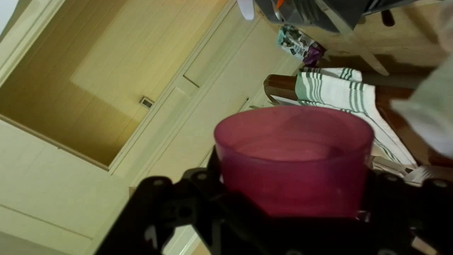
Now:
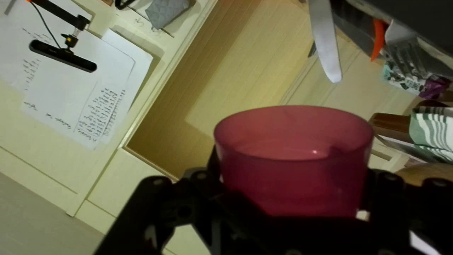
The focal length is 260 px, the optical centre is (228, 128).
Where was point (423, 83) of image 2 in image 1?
[307, 49]
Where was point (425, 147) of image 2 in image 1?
[305, 101]
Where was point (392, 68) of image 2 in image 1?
[285, 33]
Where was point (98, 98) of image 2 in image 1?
out of view
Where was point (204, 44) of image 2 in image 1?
out of view
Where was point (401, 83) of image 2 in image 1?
[291, 49]
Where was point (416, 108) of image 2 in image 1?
[301, 68]
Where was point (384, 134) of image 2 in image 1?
[275, 93]
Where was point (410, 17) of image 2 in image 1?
out of view
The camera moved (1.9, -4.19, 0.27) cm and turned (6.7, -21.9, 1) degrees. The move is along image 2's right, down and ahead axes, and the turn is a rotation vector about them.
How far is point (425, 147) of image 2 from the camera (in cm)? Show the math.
Match in image 1: (305, 101)
Lens distortion: small
Without the rotation = (305, 101) rotated by (-6.7, 21.9, -1) degrees = (433, 127)
Disparity in y = 127 - 147 = -20 px
Pixels from centre = 127 - 128 = -1 px
Depth = (focal length * move down - pixels from centre * move ahead) / disparity = (260 * (-4.19) - (-1) * 0.27) / (-20) = (-1089.4 - (-0.27)) / (-20) = -1089.13 / (-20) = 54.5 cm
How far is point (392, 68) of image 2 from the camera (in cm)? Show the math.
Match in image 1: (285, 33)
Lens distortion: small
Without the rotation = (285, 33) rotated by (-6.7, 21.9, -1) degrees = (398, 51)
Disparity in y = 51 - 68 = -17 px
Pixels from centre = 51 - 128 = -77 px
Depth = (focal length * move down - pixels from centre * move ahead) / disparity = (260 * (-4.19) - (-77) * 0.27) / (-17) = (-1089.4 - (-20.79)) / (-17) = -1068.61 / (-17) = 62.9 cm
